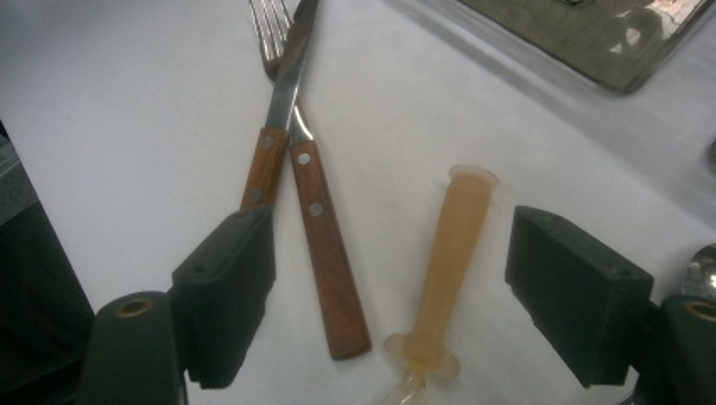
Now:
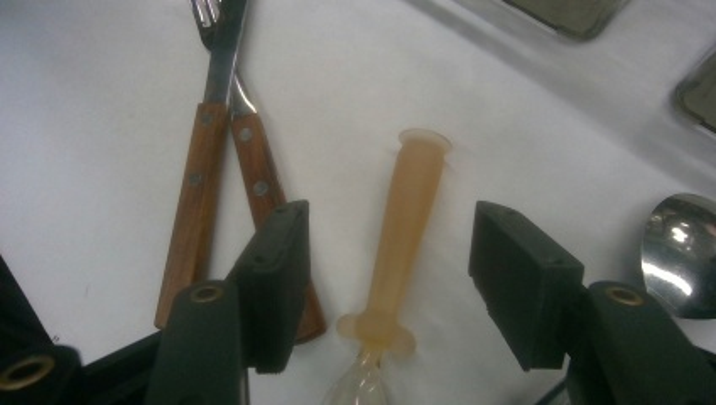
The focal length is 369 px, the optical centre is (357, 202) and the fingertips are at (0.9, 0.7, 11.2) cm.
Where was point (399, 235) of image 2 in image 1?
[446, 263]
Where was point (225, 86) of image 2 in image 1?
[286, 114]
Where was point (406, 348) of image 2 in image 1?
[451, 371]
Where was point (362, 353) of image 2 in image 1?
[407, 372]
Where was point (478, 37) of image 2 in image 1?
[523, 86]
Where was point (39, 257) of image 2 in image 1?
[99, 258]
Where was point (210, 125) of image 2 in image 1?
[271, 148]
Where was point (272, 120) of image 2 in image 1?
[327, 148]
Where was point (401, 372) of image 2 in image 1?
[442, 395]
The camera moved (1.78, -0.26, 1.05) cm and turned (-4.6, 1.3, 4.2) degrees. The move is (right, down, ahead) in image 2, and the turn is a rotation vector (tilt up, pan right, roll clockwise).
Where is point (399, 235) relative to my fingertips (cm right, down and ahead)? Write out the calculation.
Match in image 1: (446, 263)
Lens distortion: small
Without the rotation = (446, 263) rotated by (4.6, -1.3, -4.2) degrees = (439, 226)
Disparity in x = 439 - 399 = 40 px
Pixels from centre = 439 - 357 = 82 px
Depth = (focal length · move right - pixels from centre · move ahead) / disparity = (369 · 1.78 - 82 · 1.05) / 40 = (656.82 - 86.1) / 40 = 570.72 / 40 = 14.3 cm
Right of the camera = (x - centre x) · depth / focal length = (399 - 357) · 14.3 / 369 = 1.6 cm
Down from the camera = (y - centre y) · depth / focal length = (235 - 202) · 14.3 / 369 = 1.3 cm
Offset = (right, down, depth) - fingertips = (1.6, 1.3, 14.3) - (0.9, 0.7, 11.2) = (0.7, 0.6, 3.1) cm
Would the fingertips close on that exact spot? no
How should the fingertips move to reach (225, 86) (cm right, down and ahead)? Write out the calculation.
Match in image 1: (286, 114)
Lens distortion: small
Without the rotation = (286, 114) rotated by (4.6, -1.3, -4.2) degrees = (268, 87)
Disparity in x = 268 - 225 = 43 px
Pixels from centre = 268 - 357 = -89 px
Depth = (focal length · move right - pixels from centre · move ahead) / disparity = (369 · 1.78 - (-89) · 1.05) / 43 = (656.82 - (-93.45)) / 43 = 750.27 / 43 = 17.4 cm
Right of the camera = (x - centre x) · depth / focal length = (225 - 357) · 17.4 / 369 = -6.2 cm
Down from the camera = (y - centre y) · depth / focal length = (86 - 202) · 17.4 / 369 = -5.5 cm
Offset = (right, down, depth) - fingertips = (-6.2, -5.5, 17.4) - (0.9, 0.7, 11.2) = (-7.1, -6.2, 6.2) cm
Would the fingertips close on that exact spot? no
